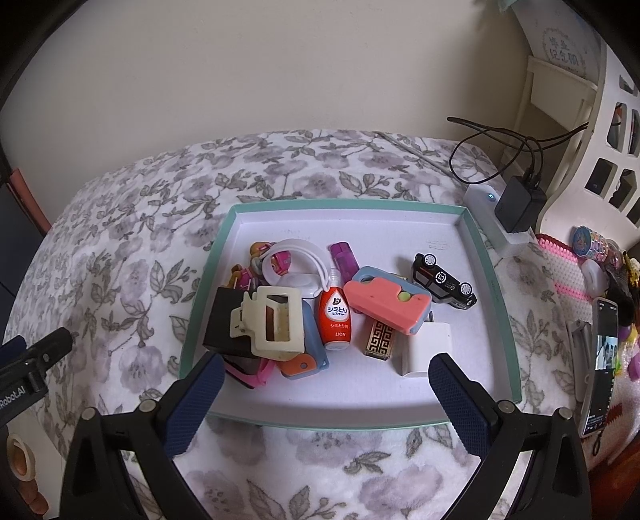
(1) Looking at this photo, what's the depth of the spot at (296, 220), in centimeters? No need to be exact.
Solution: 29 centimeters
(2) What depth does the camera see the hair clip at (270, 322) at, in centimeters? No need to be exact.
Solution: 17 centimeters
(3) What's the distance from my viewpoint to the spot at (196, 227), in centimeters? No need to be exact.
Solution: 31 centimeters
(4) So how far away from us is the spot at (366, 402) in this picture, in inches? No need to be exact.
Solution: 7 inches
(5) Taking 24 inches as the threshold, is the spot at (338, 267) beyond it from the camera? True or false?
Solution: False
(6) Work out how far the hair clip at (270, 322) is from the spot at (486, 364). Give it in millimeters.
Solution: 200 millimeters
